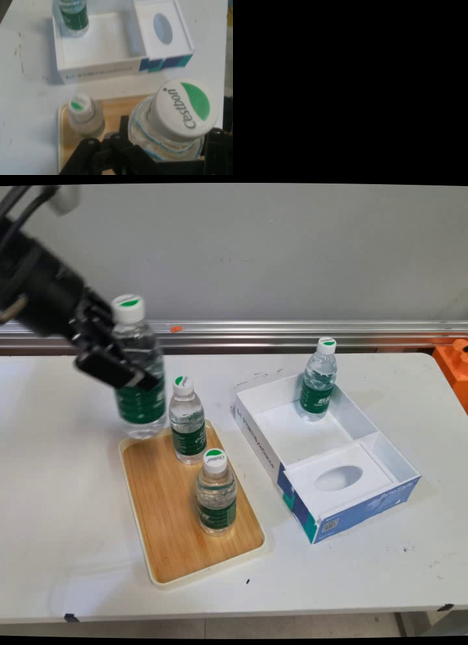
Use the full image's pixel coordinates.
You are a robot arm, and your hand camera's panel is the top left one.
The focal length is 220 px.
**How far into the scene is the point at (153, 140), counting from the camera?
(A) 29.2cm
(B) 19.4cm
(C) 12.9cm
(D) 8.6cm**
C

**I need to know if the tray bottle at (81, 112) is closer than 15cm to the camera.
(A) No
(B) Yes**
A

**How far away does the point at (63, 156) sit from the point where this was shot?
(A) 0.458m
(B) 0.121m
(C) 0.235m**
A

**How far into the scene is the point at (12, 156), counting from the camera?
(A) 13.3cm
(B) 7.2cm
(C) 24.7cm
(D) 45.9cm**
D

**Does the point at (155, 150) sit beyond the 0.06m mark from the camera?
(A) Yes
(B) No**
A

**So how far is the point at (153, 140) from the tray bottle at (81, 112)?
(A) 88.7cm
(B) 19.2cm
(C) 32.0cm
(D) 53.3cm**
B

